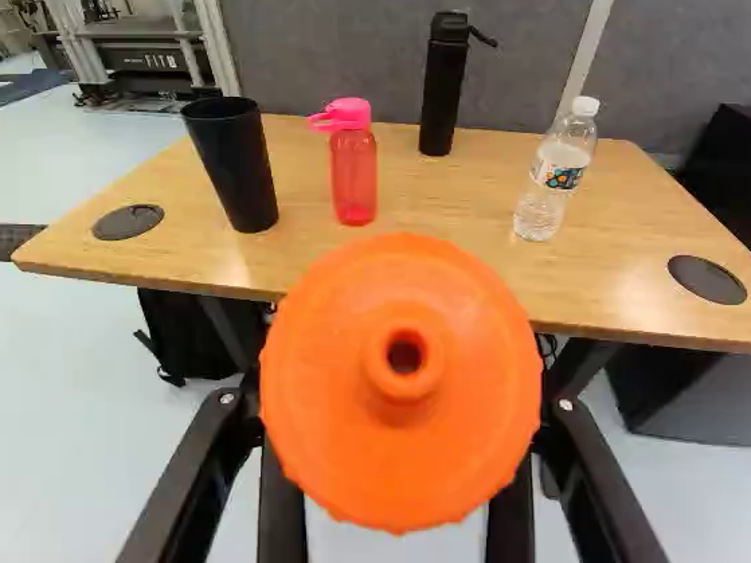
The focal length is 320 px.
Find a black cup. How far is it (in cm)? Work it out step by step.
Position in the image: (233, 165)
Edge pixels: (207, 174), (266, 150)
Size in the image = √((266 − 207)² + (174 − 150)²) = 64 px
True size ≈ 7.7 cm
Distance from the camera = focal length × true size ÷ size in the image = 320 × 7.7 ÷ 64 = 38.5 cm
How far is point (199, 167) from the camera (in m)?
0.620
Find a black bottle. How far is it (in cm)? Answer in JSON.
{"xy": [442, 85], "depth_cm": 59.4}
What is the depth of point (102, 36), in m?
2.355
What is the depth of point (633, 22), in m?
0.657
